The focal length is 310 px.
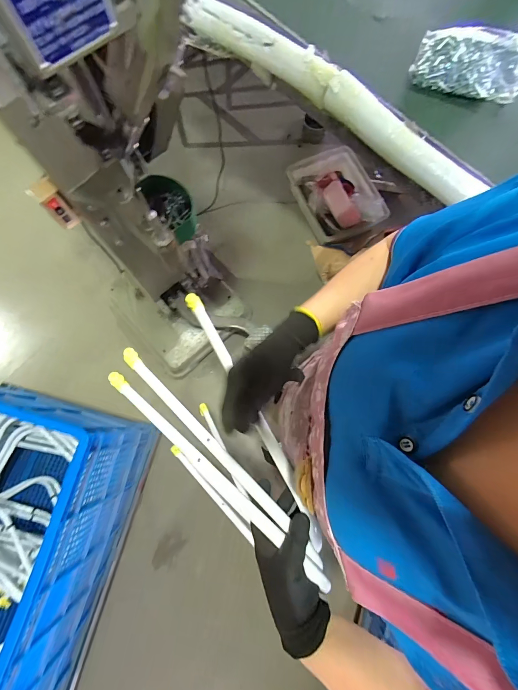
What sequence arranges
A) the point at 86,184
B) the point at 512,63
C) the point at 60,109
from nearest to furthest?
the point at 60,109, the point at 86,184, the point at 512,63

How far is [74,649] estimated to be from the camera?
1.070m

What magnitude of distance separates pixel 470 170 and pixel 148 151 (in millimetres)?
950

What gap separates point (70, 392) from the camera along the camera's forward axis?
59.90 inches

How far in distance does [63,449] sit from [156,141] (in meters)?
1.134

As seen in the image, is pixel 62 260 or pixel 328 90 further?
pixel 62 260

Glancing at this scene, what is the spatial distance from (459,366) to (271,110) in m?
2.466

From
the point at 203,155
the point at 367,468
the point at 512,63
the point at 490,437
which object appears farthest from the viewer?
the point at 203,155

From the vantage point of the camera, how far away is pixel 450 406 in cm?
19.2

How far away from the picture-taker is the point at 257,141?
1.977 meters

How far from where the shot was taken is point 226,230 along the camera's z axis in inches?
67.58

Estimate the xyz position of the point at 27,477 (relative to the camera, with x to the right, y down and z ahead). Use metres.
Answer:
(-0.912, 0.523, 1.230)

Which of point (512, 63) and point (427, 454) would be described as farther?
point (512, 63)

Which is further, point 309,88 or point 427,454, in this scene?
point 309,88

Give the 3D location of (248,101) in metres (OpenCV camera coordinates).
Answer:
(-0.070, -1.598, 2.045)

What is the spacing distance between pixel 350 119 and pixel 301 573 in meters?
0.911

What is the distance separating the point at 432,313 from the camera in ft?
0.702

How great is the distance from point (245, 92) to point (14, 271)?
202.7 centimetres

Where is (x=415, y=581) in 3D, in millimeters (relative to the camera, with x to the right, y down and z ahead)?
(95, 144, 190)

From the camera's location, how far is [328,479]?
246 millimetres

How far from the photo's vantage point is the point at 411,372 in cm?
21.0

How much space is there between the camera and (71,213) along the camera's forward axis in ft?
2.412

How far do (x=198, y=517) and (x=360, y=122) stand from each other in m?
1.529
